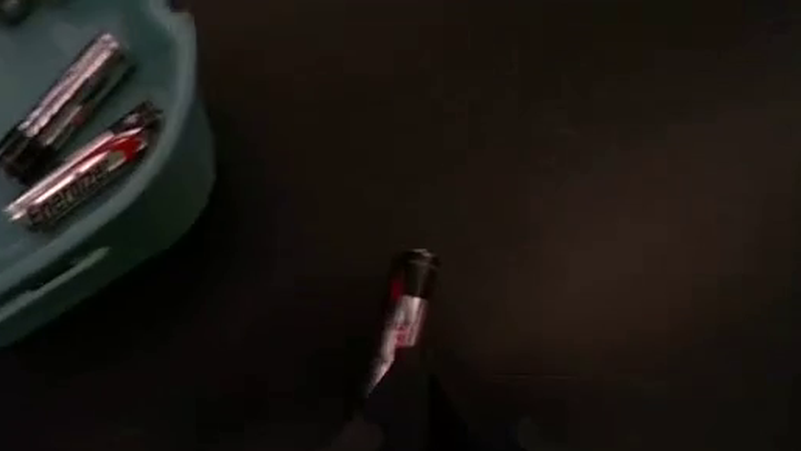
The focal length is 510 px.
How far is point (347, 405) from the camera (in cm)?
13.6
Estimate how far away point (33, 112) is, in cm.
12.5
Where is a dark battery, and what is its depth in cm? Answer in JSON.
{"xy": [24, 153], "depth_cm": 12.5}
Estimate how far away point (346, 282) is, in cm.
13.8
